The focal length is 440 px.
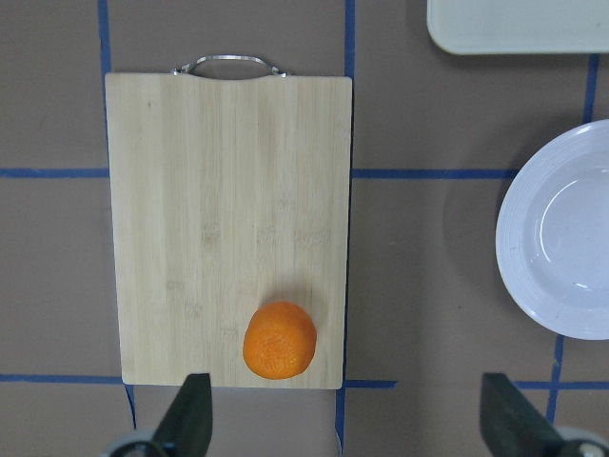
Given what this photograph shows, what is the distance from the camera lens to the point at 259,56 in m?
0.436

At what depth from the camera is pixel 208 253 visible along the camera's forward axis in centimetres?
46.9

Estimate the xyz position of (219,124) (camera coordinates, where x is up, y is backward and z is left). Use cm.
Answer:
(10.4, -44.3, 9.0)

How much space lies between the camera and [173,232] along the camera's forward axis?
0.465 metres

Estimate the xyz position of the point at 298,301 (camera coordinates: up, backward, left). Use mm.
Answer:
(-80, -477, 11)

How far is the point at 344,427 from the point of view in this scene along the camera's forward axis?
1.688 feet

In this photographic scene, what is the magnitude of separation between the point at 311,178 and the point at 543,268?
0.260 m

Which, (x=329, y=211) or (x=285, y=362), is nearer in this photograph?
(x=285, y=362)

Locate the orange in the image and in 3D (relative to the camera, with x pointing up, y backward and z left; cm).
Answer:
(281, 339), at (-10.5, -41.4, 2.6)

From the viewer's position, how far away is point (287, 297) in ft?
1.565

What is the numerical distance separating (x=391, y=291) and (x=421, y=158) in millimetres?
146

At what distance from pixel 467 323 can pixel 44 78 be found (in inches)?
20.26

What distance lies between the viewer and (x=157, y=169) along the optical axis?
452 millimetres

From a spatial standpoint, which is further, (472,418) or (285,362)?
(472,418)

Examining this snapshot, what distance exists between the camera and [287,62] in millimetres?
437

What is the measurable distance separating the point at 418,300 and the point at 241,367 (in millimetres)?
210

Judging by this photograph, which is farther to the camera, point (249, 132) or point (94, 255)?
point (94, 255)

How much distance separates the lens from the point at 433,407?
0.508m
